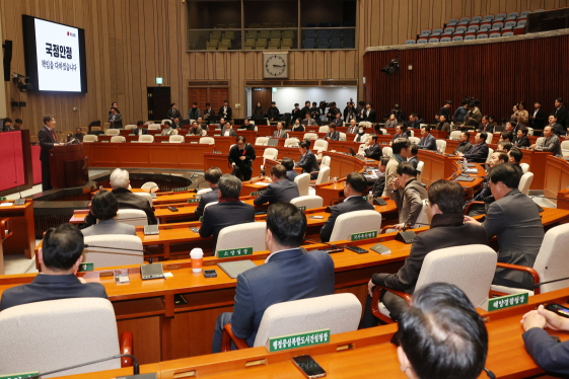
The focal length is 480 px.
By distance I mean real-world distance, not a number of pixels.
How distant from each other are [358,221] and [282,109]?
1585cm

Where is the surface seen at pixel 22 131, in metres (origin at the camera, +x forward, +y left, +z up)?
(9.42, 5.11, 1.14)

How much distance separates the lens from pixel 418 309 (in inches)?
46.1

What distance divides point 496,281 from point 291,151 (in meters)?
8.03

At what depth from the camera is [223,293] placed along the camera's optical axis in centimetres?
285

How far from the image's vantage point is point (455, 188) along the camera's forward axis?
278 cm

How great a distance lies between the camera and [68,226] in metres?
2.30

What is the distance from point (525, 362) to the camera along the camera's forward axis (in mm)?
1718

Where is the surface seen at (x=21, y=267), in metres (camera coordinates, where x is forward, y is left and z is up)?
(5.32, 2.88, -0.85)

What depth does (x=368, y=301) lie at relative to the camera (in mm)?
3087

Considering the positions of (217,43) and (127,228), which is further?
(217,43)

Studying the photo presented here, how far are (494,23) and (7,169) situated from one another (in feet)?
43.6

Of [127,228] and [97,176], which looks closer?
[127,228]

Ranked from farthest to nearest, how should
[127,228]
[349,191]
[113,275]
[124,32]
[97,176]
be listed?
1. [124,32]
2. [97,176]
3. [349,191]
4. [127,228]
5. [113,275]

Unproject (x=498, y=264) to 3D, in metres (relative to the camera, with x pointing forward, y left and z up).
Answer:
(2.96, -1.30, -0.46)

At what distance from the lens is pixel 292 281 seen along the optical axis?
86.5 inches

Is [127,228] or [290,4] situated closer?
[127,228]

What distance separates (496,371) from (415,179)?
2.92 meters

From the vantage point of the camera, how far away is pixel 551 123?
30.9ft

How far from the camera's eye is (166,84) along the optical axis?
59.1ft

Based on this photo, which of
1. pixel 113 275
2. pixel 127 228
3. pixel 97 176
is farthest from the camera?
pixel 97 176

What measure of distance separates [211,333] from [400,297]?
1.14 metres

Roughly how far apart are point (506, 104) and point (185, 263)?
12.7 metres
